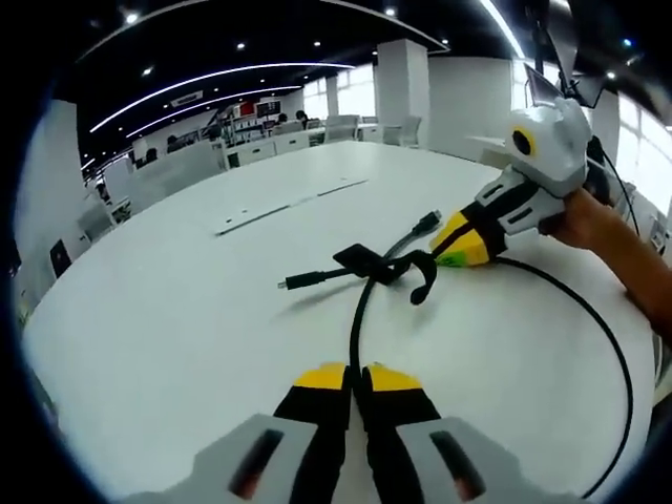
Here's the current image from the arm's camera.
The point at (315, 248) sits 22.9 cm from the camera.
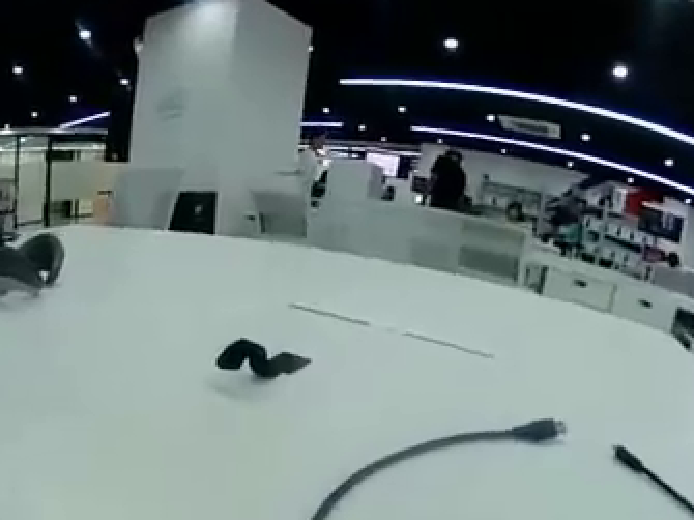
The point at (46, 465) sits 19.9 cm from the camera.
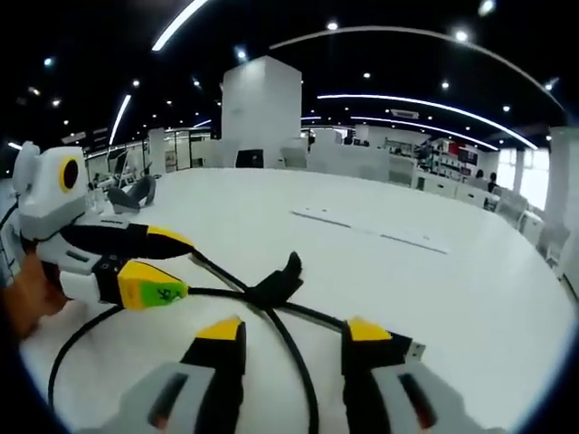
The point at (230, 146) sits 136.8 cm from the camera.
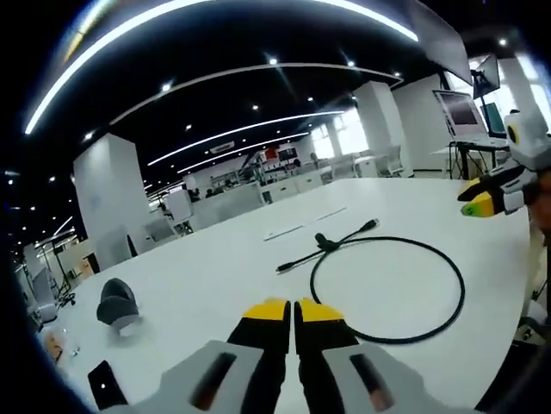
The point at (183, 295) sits 32.0 cm from the camera.
